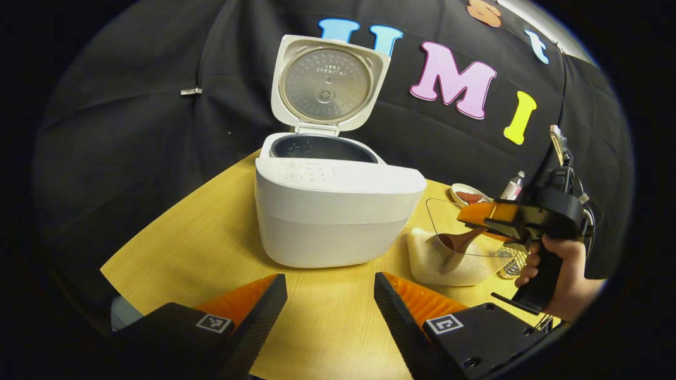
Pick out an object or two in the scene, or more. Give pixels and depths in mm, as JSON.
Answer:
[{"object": "wooden table", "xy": [200, 257], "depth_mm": 261}, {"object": "white rice cooker", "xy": [336, 210], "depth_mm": 223}]

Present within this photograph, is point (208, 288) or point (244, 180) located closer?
point (208, 288)

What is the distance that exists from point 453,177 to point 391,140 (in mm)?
336

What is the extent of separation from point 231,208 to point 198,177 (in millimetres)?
634

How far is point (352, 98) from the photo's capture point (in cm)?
41.5

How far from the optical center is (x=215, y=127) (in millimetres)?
746

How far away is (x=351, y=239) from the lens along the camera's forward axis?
0.265 m

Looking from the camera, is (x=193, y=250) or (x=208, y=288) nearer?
(x=208, y=288)

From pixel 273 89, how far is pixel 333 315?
481 mm

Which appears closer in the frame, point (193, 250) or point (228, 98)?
point (193, 250)

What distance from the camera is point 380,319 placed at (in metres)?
0.241

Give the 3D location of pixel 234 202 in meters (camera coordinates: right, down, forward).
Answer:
(-0.231, 0.031, 0.408)

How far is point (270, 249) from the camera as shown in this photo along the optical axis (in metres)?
0.267

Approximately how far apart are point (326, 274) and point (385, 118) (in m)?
0.663

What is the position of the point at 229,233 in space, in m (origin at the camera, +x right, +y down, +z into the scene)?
(-0.200, 0.093, 0.329)

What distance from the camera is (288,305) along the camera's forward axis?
0.238 meters

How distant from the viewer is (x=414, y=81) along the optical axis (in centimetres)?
63.2

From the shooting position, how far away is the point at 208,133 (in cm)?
74.6
